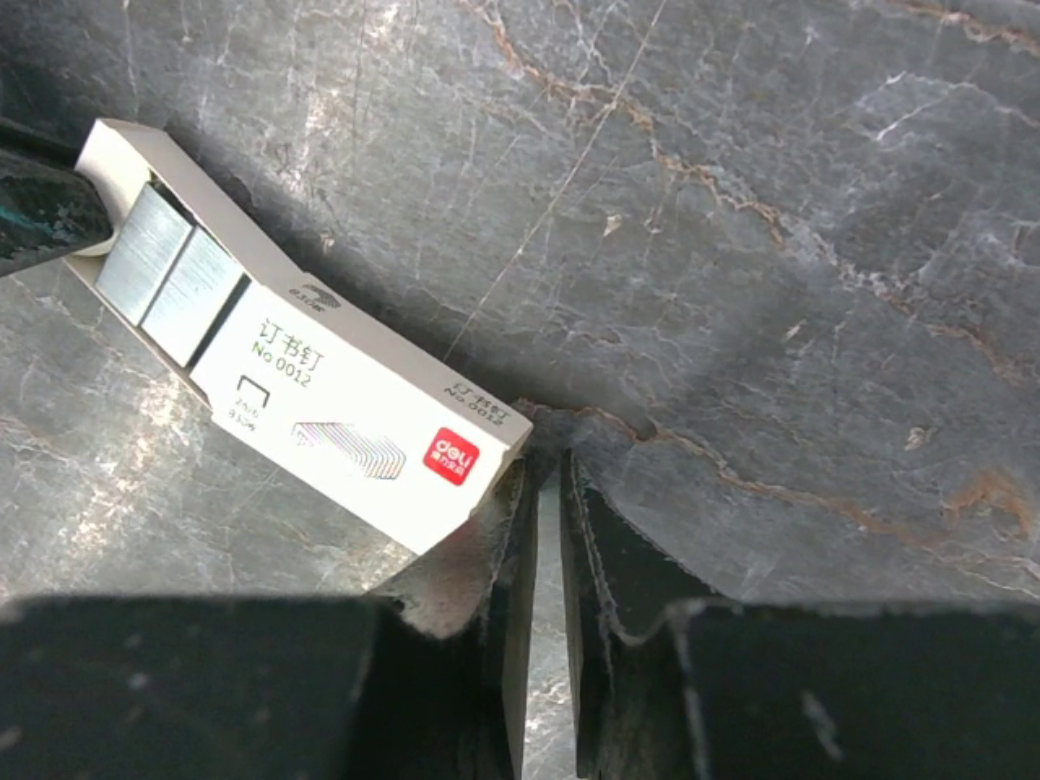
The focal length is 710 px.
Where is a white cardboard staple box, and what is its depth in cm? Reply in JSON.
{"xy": [316, 382], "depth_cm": 13.1}
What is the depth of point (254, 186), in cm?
13.9
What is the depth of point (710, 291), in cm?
13.2
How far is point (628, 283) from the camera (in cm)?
13.5
